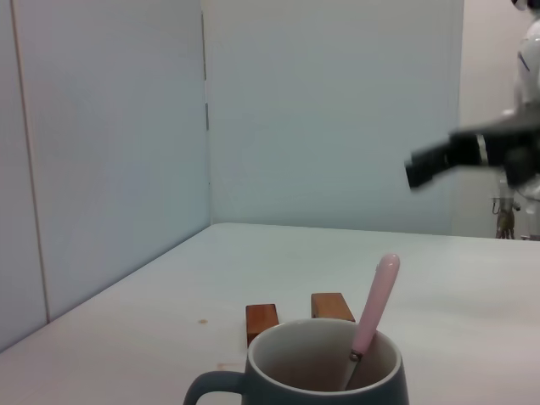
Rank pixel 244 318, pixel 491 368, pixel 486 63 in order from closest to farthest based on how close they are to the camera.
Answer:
pixel 491 368 → pixel 244 318 → pixel 486 63

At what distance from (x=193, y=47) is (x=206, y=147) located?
18.7 centimetres

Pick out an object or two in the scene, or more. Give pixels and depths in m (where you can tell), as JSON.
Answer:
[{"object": "spoon", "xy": [375, 300]}, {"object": "cup", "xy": [324, 382], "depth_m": 0.312}]

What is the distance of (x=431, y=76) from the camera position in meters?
0.877

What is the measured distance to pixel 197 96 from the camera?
96.0cm

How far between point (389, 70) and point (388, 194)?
0.216 metres

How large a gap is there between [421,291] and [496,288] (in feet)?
0.302

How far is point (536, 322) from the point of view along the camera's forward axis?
0.551 meters

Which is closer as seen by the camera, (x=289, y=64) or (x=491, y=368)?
(x=491, y=368)

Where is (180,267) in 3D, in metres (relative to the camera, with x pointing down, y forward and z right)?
(0.096, 0.757, -0.131)

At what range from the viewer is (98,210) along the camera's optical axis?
0.665 m

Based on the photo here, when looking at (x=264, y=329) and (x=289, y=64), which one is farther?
(x=289, y=64)

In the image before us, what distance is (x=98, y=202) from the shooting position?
2.182 ft

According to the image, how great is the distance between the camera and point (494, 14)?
2693mm

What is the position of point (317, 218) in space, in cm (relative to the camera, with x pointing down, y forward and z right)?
(3.1, 98.7, 9.0)

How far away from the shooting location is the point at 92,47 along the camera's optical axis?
2.125 feet

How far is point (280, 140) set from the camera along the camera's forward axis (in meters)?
0.981

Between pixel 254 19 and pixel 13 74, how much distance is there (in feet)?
1.729
